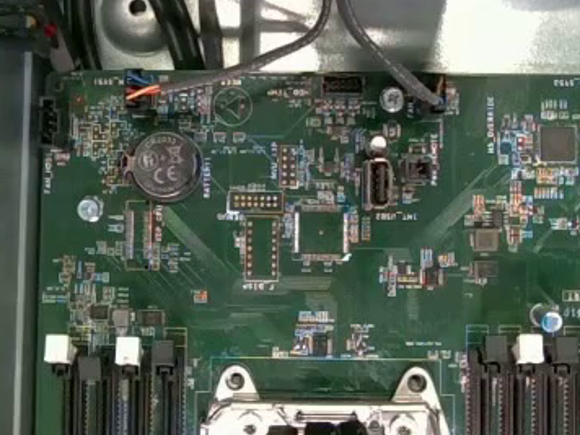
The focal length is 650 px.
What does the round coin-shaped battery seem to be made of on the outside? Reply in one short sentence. It seems to be made of metal.
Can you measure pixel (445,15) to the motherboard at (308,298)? Approx. 4.1 in.
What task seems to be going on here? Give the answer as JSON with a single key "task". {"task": "inspecting or working on a computer motherboard"}
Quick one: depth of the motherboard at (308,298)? Approx. 8.0 in.
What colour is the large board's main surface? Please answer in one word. Green
